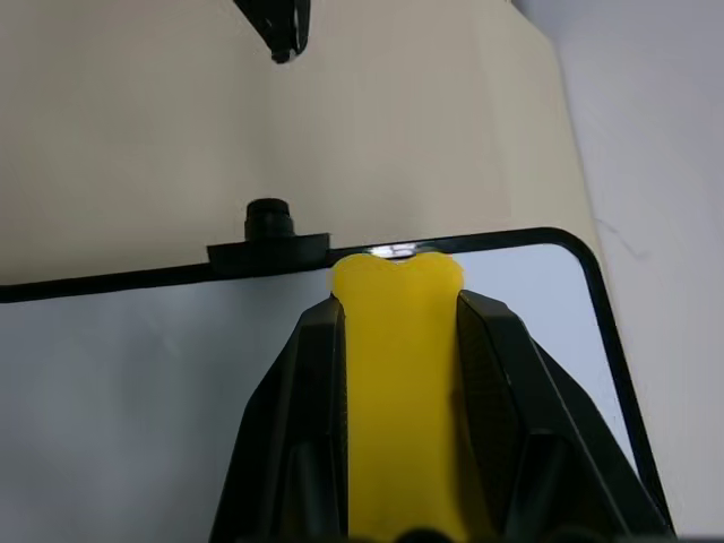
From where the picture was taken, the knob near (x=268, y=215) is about 4.5 inches away.
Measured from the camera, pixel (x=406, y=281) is 3.9 inches away.
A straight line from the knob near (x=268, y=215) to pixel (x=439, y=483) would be 2.9 inches long.
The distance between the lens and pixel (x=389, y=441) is 3.3 inches.
